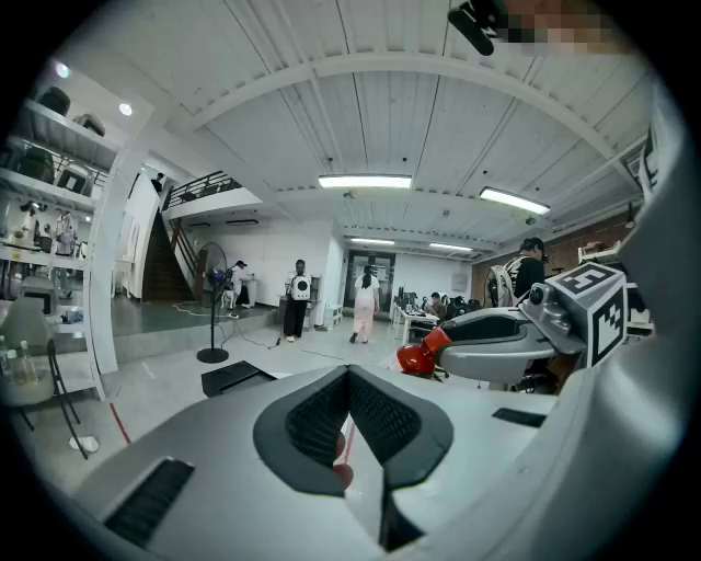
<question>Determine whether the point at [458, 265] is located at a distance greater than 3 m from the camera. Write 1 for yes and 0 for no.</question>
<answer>1</answer>
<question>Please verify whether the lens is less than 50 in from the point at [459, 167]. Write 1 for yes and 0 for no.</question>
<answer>0</answer>
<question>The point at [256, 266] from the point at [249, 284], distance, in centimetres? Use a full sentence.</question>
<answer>The real-world distance between the point at [256, 266] and the point at [249, 284] is approximately 72.3 cm.</answer>
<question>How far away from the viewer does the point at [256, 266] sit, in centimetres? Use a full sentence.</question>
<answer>The distance from the camera to the point at [256, 266] is 445.3 cm.</answer>
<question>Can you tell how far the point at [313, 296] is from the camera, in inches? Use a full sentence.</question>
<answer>Seen from the camera, the point at [313, 296] lies at a depth of 159.0 in.</answer>
